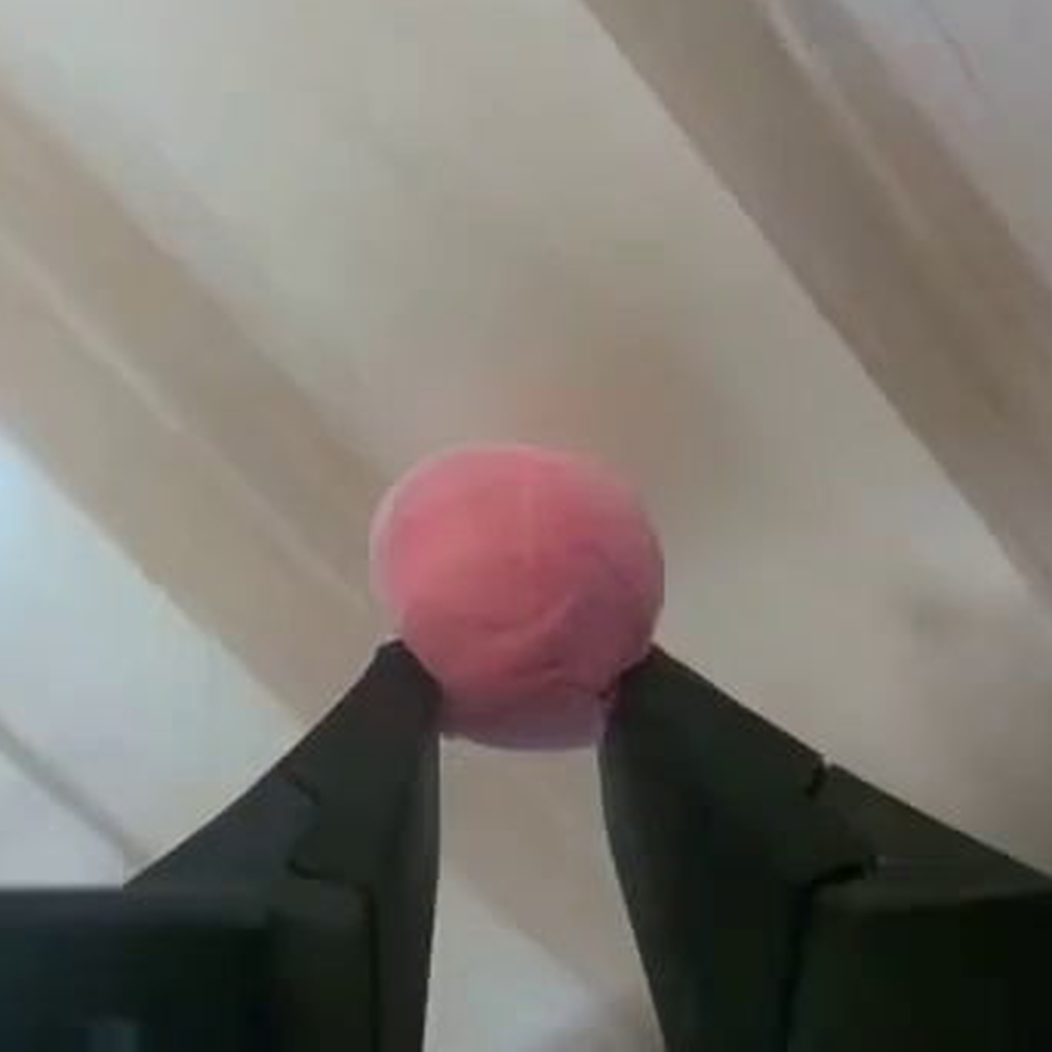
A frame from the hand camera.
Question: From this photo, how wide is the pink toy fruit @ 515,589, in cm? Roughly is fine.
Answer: 3

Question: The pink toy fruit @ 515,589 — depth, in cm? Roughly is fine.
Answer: 9

